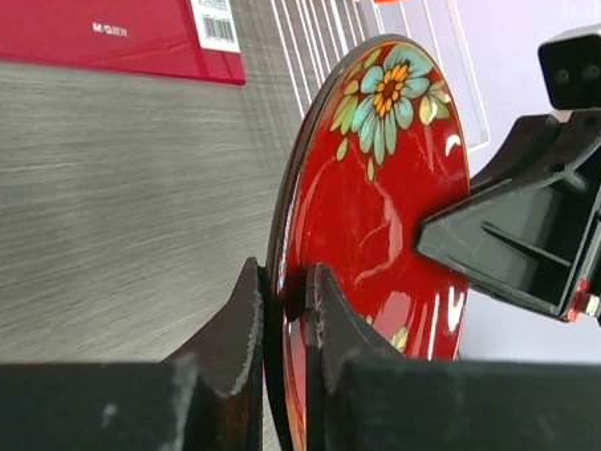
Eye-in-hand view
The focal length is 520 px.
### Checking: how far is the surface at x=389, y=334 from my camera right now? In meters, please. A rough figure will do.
0.20

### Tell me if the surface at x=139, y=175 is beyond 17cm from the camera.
Yep

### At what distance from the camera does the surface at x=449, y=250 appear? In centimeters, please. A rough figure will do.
22

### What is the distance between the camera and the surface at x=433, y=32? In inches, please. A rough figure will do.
30

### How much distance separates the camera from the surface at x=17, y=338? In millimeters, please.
241

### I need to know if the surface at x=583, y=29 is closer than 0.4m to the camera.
Yep

